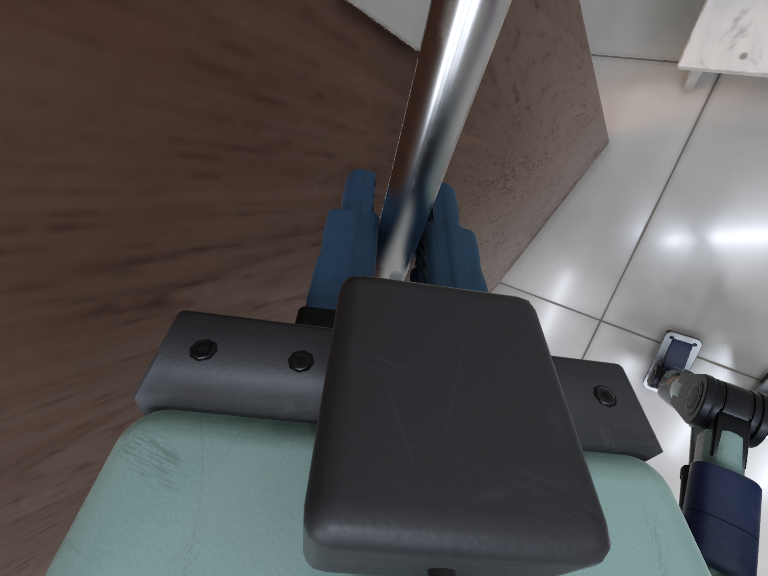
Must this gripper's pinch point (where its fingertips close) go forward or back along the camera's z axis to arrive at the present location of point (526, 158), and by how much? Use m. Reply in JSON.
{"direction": "forward", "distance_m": 0.262}

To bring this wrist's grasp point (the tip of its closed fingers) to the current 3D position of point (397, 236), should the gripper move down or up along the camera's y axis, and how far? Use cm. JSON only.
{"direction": "down", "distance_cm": 1.8}

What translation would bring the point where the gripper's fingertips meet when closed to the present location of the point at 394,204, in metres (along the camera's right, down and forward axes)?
(-0.002, 0.010, -0.045)

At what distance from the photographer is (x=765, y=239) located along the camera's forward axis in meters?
0.787

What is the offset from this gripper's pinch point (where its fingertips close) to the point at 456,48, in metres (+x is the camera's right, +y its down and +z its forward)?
(0.010, -0.015, -0.078)

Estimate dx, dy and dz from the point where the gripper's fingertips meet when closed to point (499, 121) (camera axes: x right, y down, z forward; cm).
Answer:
(8.4, -9.4, 13.2)

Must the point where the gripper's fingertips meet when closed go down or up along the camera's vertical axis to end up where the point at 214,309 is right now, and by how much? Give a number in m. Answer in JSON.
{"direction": "down", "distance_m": 0.044}

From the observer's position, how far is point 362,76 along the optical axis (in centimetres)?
14.8

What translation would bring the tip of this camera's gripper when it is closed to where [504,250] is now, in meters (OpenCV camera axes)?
(0.239, -0.041, 0.594)

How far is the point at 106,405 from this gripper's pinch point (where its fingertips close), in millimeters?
152

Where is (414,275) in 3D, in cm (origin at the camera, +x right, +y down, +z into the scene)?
(1.2, -0.5, 13.9)

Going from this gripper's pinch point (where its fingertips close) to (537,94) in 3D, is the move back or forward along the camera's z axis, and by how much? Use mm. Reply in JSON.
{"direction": "forward", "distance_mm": 156}

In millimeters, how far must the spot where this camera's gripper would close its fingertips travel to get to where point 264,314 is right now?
104

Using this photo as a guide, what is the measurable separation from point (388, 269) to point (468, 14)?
0.083 metres

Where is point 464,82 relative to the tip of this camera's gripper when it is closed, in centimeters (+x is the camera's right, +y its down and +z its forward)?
(1.3, -1.1, -7.3)

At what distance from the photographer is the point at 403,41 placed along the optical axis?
0.147 meters

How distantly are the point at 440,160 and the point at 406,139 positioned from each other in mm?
10

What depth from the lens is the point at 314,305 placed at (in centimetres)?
9.1

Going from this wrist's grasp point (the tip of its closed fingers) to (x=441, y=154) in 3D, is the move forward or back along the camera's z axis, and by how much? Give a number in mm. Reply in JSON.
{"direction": "back", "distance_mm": 59}
